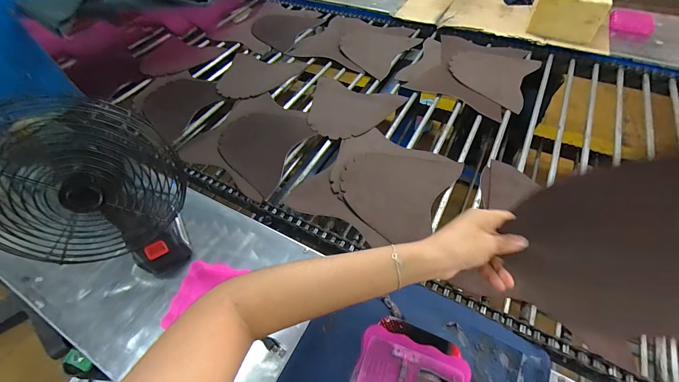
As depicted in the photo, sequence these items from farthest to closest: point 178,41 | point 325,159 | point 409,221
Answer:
point 178,41, point 325,159, point 409,221

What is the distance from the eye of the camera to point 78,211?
1.244ft

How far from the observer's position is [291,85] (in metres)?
0.844

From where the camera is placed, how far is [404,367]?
296 mm

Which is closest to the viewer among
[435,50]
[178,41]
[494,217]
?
[494,217]

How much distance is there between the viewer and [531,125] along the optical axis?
71.1 centimetres

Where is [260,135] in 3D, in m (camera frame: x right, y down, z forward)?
(-0.185, -0.128, 0.699)

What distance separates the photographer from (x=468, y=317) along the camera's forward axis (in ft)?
1.481

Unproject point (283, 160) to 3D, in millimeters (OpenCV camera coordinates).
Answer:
(-124, -67, 659)

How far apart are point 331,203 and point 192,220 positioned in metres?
0.268

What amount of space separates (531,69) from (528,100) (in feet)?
0.413

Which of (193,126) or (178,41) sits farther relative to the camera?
(178,41)

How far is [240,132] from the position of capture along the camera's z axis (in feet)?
2.344

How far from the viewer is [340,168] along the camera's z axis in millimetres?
640

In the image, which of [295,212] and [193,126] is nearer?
[295,212]

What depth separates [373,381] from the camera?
291mm

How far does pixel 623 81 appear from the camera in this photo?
788 millimetres

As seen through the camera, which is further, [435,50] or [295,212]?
[435,50]

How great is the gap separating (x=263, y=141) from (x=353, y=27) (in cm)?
58.4

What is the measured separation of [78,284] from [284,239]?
1.107 ft

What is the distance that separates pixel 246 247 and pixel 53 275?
324 millimetres

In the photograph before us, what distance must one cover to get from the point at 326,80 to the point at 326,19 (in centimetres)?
37.3

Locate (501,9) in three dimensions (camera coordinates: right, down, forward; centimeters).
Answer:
(52.9, -59.5, 98.2)
